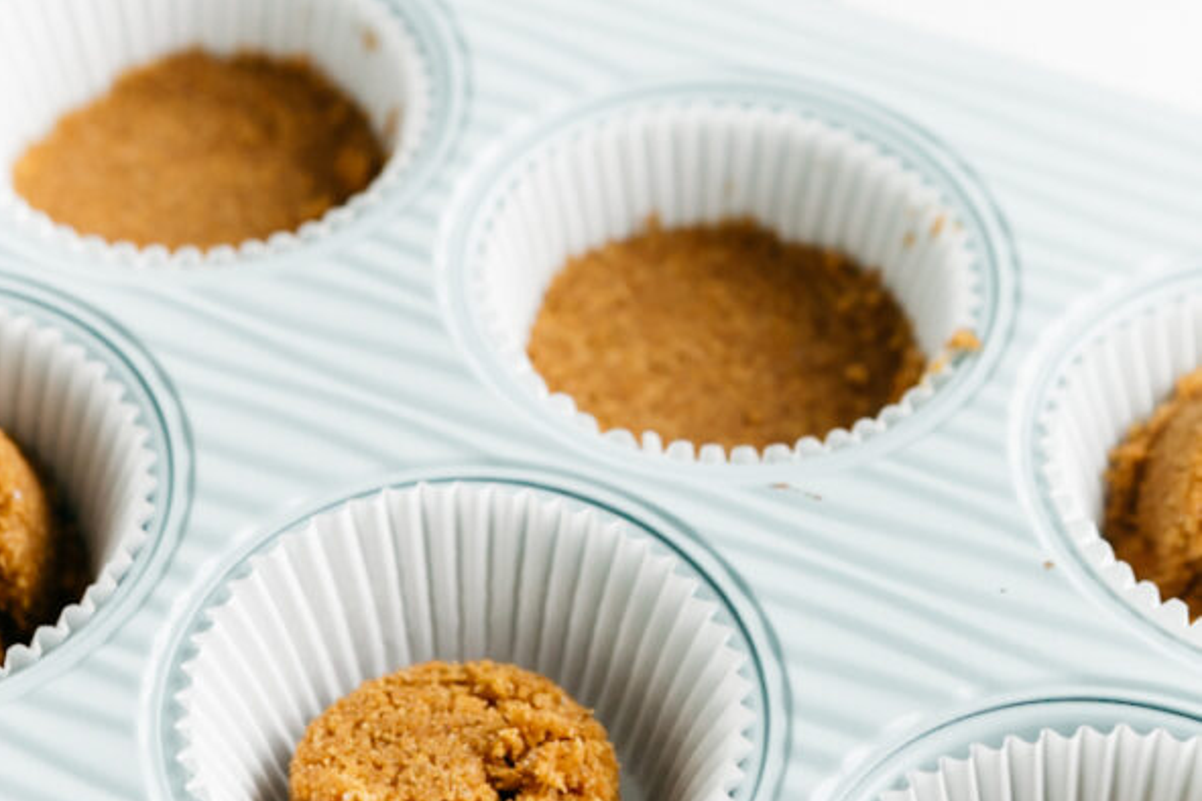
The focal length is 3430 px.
- What would a ruler say the pressed crumb crust at (723,334) is, lengthwise, in metres?
= 0.054
